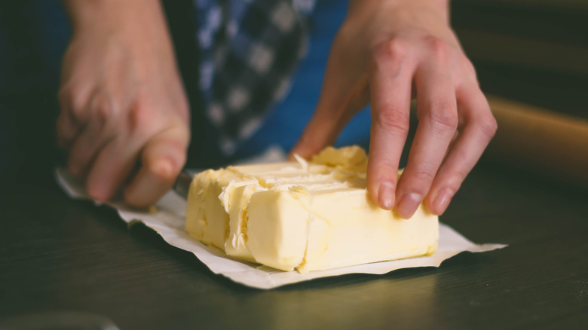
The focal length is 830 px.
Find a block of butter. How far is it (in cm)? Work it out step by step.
Position in the image: (304, 214)
Opposite edges: (188, 203), (437, 227)
Size in the image = sqrt((437 - 188)^2 + (227 - 203)^2) = 250 px
Physical size ≈ 11.8 cm
Distance = focal length * physical size / size in the image = 830 * 11.8 / 250 = 39.2 cm
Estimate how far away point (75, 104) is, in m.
0.49
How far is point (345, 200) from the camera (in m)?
0.39
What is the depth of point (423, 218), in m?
0.41
